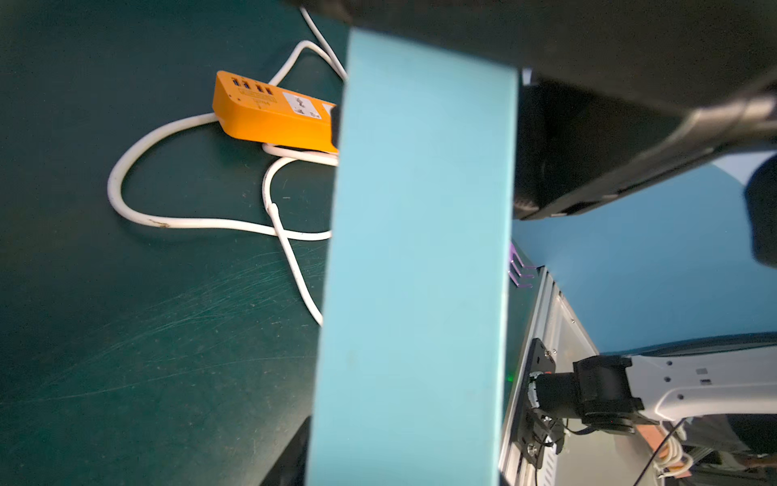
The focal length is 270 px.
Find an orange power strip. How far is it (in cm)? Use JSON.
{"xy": [260, 112], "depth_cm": 23.7}
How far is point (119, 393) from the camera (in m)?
0.171
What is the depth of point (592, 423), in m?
0.367
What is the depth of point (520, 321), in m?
0.492
